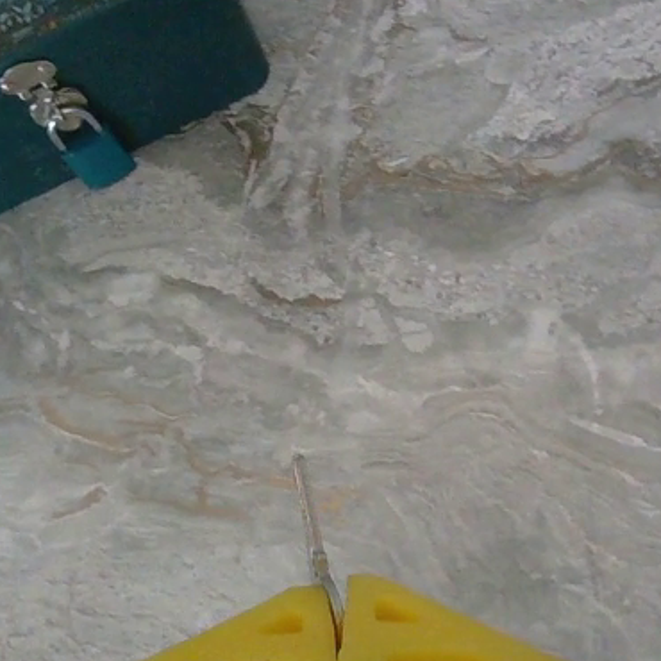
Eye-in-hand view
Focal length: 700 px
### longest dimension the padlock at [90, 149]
4.0cm

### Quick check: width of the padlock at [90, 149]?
2.4cm

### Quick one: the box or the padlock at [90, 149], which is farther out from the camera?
the padlock

